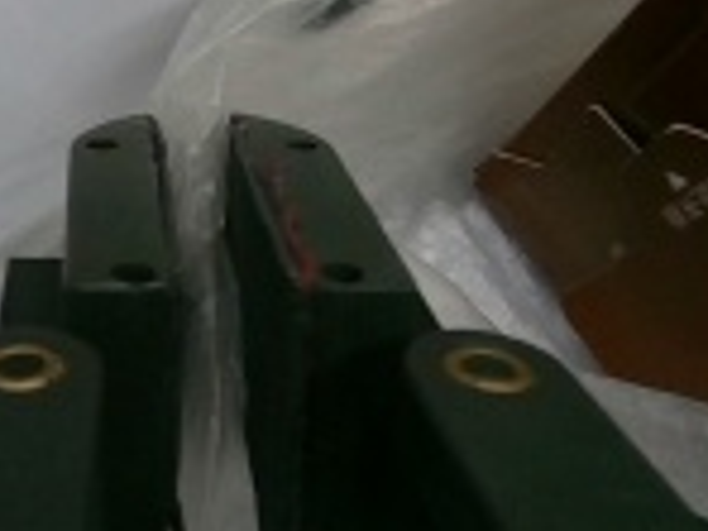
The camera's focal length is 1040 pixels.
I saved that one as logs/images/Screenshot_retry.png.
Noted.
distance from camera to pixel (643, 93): 3.5 inches
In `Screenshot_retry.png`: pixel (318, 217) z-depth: 3.2 inches
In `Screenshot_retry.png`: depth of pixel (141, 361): 2.8 inches
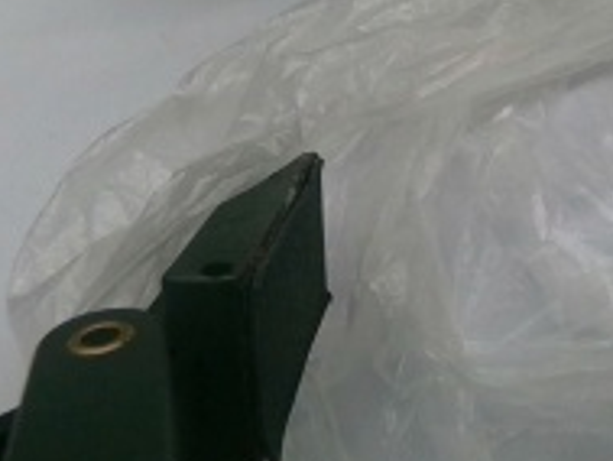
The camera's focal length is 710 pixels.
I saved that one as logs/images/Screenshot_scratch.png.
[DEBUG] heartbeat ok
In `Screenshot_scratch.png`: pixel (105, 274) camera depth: 4.6 inches
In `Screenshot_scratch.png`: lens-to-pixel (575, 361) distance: 3.8 inches
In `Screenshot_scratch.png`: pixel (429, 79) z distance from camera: 5.3 inches
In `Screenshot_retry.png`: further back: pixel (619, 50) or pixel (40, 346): Pixel (619, 50)
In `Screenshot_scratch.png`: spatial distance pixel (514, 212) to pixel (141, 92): 3.3 inches
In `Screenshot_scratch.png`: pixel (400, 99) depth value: 5.2 inches
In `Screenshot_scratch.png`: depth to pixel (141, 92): 6.1 inches
